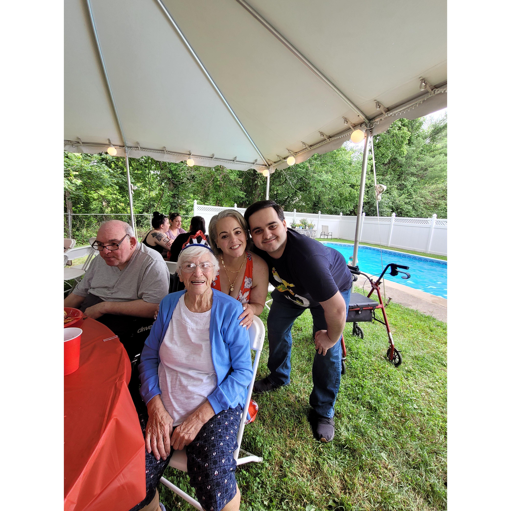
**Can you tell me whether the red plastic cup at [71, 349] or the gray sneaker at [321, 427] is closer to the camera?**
the red plastic cup

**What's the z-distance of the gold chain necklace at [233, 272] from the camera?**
1182mm

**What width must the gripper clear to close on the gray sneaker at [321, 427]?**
111mm

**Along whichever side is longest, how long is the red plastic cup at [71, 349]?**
116mm

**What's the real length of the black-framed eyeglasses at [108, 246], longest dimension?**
163mm

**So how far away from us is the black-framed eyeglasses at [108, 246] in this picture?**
1182mm

